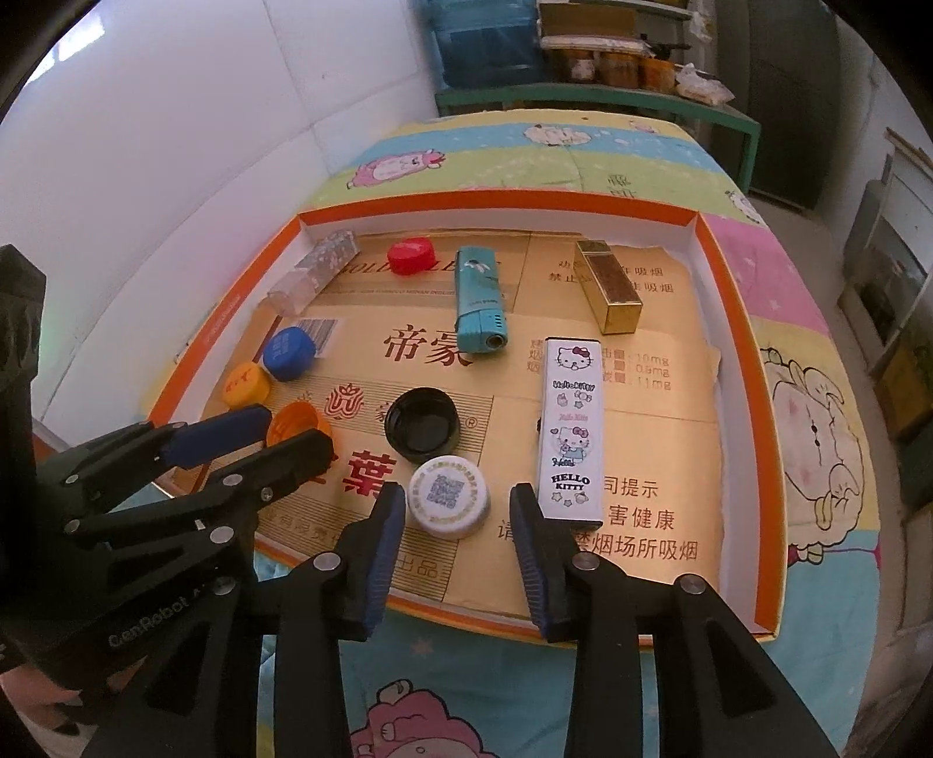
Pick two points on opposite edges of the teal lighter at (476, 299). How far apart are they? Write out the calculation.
Real size ≈ 2.3 cm
Edge pixels: (456, 302), (502, 297)
Size in the image = √((502 − 456)² + (302 − 297)²) = 46 px
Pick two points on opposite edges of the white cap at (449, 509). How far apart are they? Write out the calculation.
Real size ≈ 3.1 cm
Edge pixels: (445, 455), (452, 540)
Size in the image = √((452 − 445)² + (540 − 455)²) = 85 px
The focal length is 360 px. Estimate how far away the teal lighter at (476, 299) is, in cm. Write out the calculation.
Depth = focal length × real size / size in the image = 360 × 2.3 / 46 = 18.0 cm
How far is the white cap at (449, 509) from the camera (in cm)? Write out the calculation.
Depth = focal length × real size / size in the image = 360 × 3.1 / 85 = 13.1 cm
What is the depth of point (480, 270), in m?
0.184
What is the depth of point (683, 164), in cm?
28.5
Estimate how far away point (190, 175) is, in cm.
21.6
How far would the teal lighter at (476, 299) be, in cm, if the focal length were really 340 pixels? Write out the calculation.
Depth = focal length × real size / size in the image = 340 × 2.3 / 46 = 17.0 cm
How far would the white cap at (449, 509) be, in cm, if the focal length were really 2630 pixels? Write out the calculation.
Depth = focal length × real size / size in the image = 2630 × 3.1 / 85 = 95.9 cm
